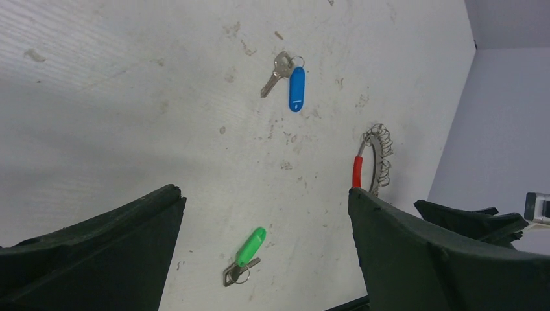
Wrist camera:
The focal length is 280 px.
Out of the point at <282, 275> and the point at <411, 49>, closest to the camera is the point at <282, 275>.
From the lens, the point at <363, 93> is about 41.3 centimetres away.
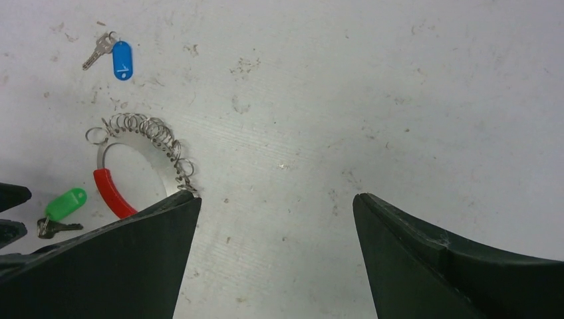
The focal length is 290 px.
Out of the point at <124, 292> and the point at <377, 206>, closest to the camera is the point at <124, 292>.
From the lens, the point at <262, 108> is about 33.8 centimetres away.
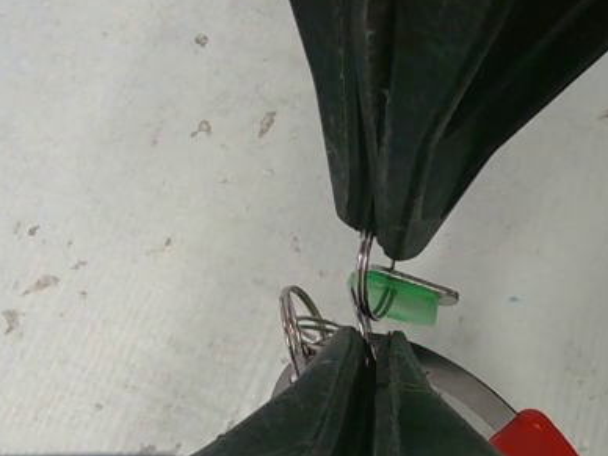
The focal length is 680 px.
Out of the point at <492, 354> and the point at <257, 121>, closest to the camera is the point at <492, 354>.
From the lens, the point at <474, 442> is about 8.1 centimetres away.
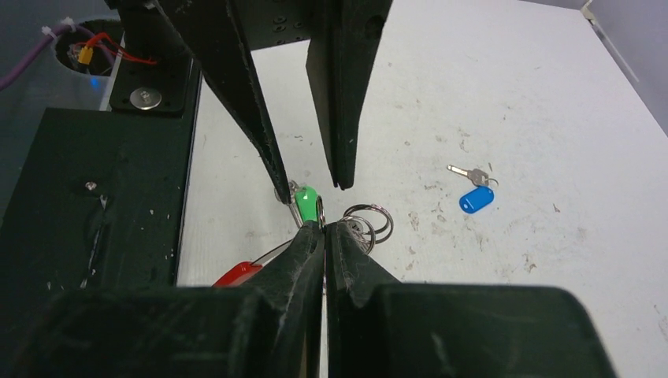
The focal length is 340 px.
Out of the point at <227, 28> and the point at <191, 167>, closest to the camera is the point at <227, 28>.
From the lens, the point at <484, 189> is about 39.6 centimetres away.
